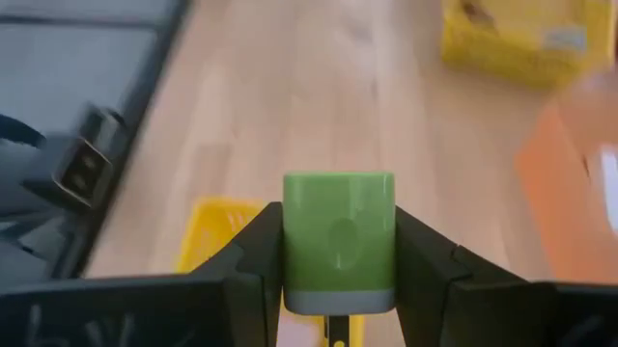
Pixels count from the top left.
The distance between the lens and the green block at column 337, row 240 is 8 cm.
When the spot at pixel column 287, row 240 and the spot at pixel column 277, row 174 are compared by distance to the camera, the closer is the spot at pixel column 287, row 240.
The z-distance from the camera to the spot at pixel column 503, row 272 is 7 cm.
